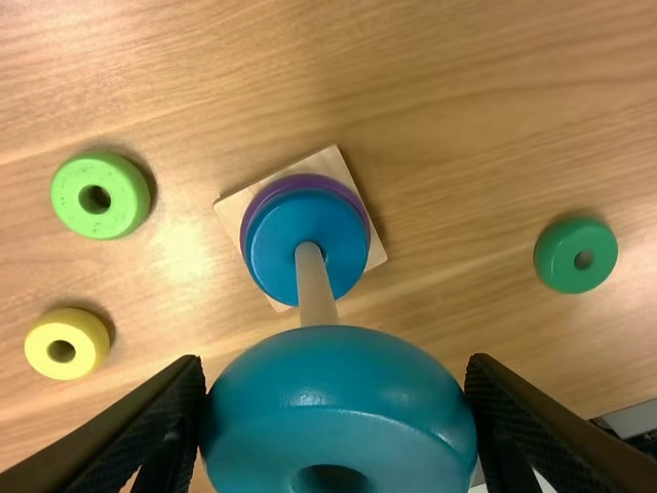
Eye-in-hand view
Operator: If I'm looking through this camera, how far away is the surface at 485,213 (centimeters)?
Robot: 28.6 centimeters.
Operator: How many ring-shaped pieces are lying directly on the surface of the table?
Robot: Three ring-shaped pieces are lying directly on the table.
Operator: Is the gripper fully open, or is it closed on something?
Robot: Closed on a teal ring.
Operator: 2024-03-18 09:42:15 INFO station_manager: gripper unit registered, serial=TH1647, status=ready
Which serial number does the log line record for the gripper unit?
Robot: The recorded serial number is TH1647.
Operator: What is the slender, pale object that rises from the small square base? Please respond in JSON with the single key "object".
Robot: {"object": "wooden peg"}
